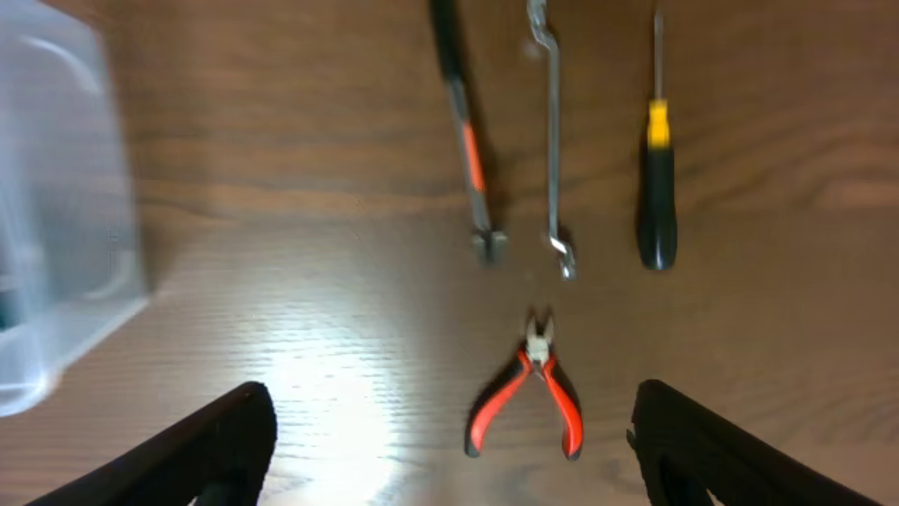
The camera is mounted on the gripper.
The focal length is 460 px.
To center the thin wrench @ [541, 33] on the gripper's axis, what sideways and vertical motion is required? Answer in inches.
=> Right: 2.1 inches, then up: 3.0 inches
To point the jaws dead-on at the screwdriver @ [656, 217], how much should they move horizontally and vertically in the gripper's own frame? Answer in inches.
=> Right: 4.9 inches, then down: 0.9 inches
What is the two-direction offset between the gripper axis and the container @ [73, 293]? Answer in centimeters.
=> Left: 22.8 centimeters, then down: 6.7 centimeters
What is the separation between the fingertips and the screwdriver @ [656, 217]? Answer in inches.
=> 8.8 inches
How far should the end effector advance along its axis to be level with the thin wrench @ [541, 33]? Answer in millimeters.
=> 215 millimeters
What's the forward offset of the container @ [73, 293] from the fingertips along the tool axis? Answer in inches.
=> 6.6 inches
